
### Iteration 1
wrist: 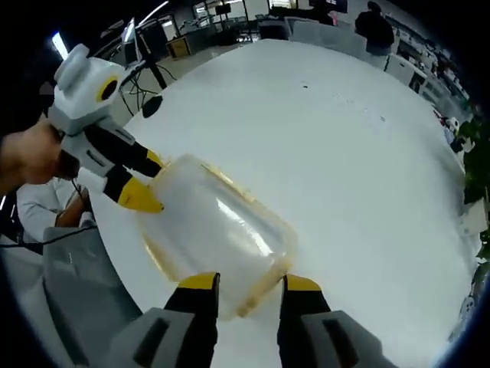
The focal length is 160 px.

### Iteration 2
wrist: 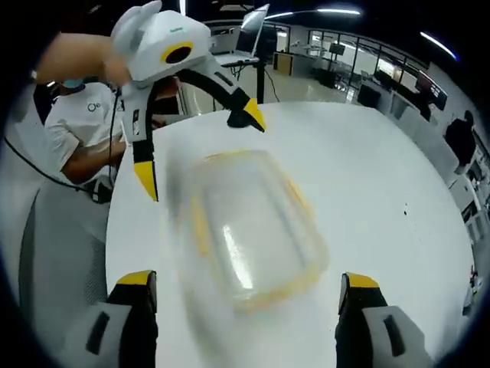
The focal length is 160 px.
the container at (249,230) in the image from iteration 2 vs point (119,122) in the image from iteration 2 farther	point (119,122) in the image from iteration 2
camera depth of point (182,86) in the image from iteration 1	0.44 metres
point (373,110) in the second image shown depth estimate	0.57 metres
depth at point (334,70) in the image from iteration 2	2.92 metres
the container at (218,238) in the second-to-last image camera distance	0.21 metres
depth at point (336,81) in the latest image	3.06 metres
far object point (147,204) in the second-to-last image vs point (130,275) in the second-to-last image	point (130,275) in the second-to-last image
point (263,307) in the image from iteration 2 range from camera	0.16 metres
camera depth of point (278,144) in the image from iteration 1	0.26 metres
